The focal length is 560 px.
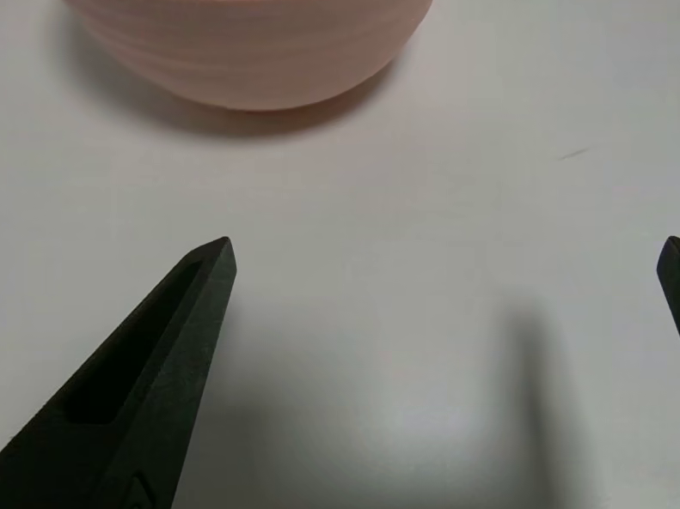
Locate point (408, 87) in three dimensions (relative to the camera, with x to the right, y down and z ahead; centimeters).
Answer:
(3.1, -7.3, 24.6)

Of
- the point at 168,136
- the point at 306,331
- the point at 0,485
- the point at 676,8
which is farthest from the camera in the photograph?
the point at 676,8

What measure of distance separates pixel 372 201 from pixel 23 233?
12.3 cm

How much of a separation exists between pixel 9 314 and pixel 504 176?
0.594ft

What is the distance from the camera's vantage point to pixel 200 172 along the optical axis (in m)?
0.221

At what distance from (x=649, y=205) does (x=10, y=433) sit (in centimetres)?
23.3

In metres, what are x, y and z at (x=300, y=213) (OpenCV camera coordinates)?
(-0.014, -0.015, 0.210)

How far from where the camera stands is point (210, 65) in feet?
0.583

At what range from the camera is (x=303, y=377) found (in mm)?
175

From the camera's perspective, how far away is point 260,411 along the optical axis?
6.69 inches

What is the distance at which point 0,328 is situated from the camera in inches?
7.35

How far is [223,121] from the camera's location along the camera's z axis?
0.772 ft

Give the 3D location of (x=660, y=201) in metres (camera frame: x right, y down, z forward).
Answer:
(0.128, -0.022, 0.212)

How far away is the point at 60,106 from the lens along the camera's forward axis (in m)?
0.240

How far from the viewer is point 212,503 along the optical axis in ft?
0.511

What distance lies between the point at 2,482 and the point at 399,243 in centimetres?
15.1

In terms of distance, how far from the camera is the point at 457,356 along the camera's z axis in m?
0.178

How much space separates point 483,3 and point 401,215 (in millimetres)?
142

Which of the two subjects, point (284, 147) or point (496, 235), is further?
point (284, 147)

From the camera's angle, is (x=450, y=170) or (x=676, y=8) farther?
(x=676, y=8)

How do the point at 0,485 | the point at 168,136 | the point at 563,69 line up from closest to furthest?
the point at 0,485 < the point at 168,136 < the point at 563,69

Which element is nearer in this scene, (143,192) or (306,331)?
(306,331)

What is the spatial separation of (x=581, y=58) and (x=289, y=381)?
0.669ft
